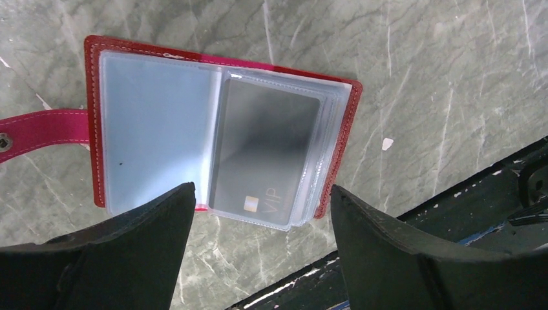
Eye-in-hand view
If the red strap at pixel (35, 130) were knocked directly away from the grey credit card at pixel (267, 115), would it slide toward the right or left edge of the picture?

left

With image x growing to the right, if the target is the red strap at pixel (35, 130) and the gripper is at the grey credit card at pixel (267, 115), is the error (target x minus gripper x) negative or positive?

negative

